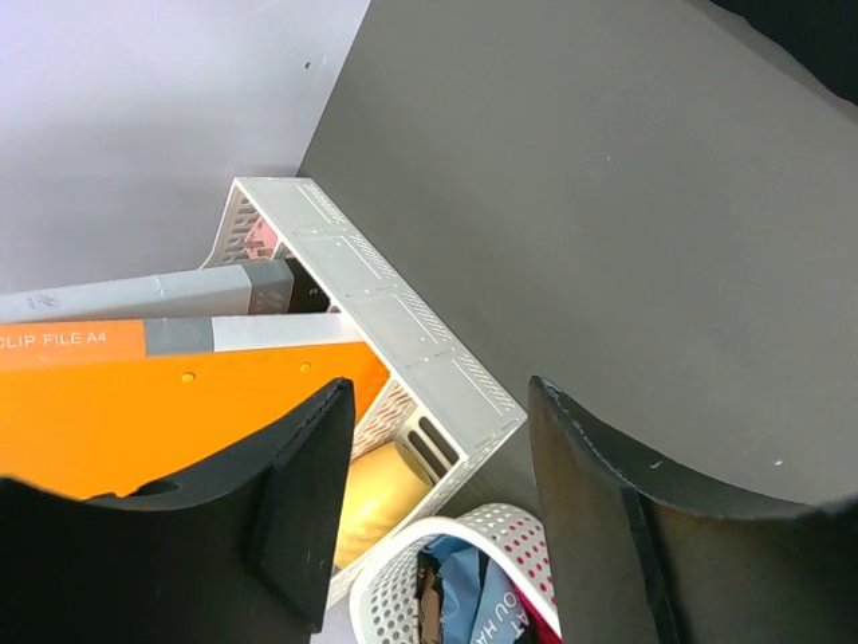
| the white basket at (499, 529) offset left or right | 48 mm right. |
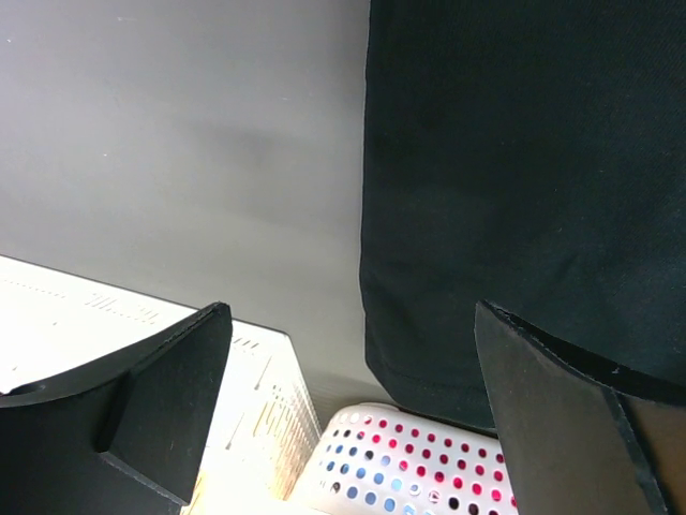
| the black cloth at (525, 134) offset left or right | 51 mm right. |
